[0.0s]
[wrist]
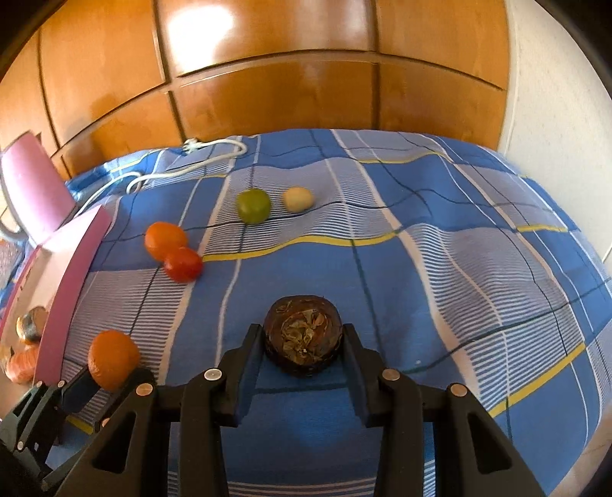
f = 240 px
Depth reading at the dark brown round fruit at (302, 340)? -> approx. 10.4 cm
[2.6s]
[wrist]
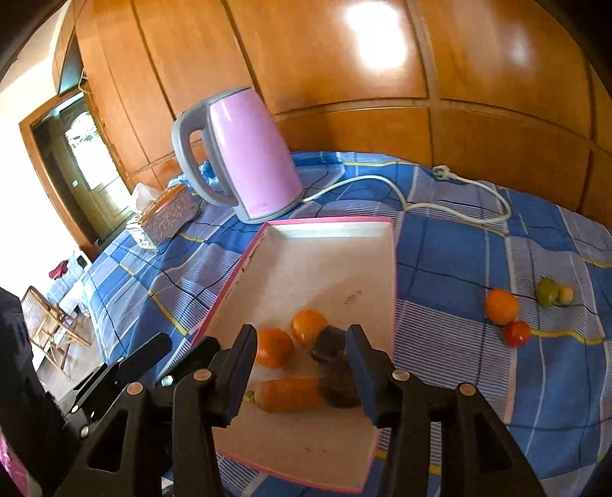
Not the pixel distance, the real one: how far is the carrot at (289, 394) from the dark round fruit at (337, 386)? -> approx. 3.9 cm
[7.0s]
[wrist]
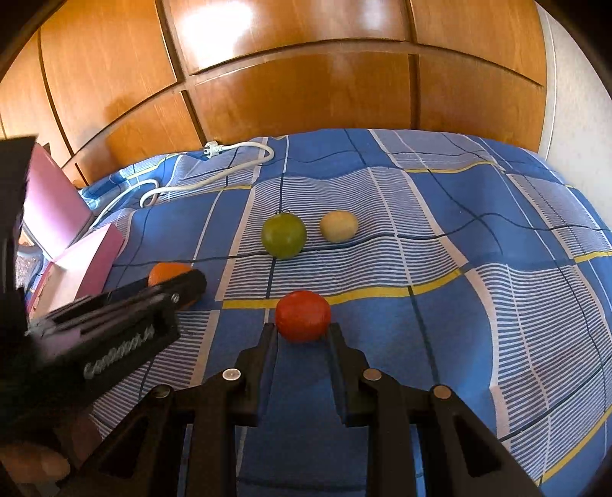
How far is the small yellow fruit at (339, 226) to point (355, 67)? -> approx. 31.3 cm
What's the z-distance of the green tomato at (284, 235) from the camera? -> approx. 16.0 cm
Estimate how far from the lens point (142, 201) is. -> approx. 25.5 cm
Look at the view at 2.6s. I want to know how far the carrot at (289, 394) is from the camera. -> approx. 16.4 cm
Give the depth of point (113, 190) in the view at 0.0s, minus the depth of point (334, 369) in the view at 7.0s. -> 24.0 cm
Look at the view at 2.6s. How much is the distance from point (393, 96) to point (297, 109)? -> approx. 21.8 cm
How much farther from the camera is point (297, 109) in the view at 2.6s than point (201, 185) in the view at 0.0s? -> 17.9 cm
